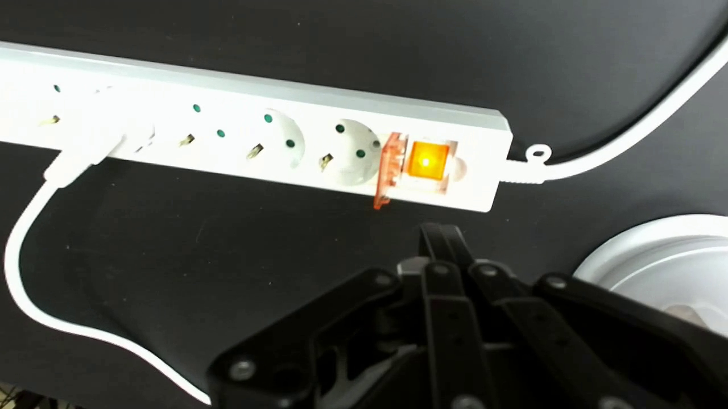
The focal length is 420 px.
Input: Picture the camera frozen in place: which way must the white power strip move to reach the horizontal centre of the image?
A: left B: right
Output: B: right
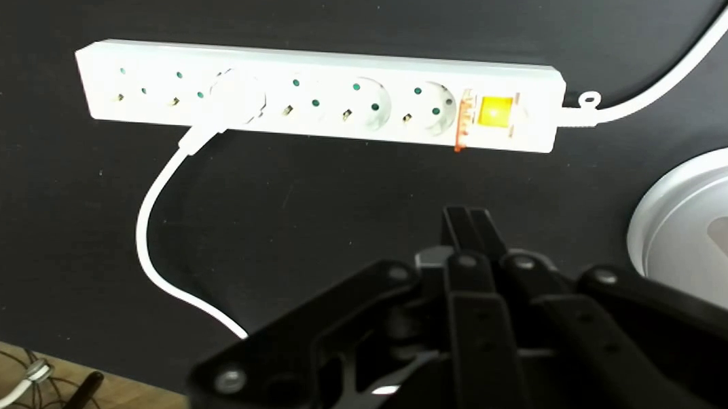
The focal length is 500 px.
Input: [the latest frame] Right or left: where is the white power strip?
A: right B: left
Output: A: right
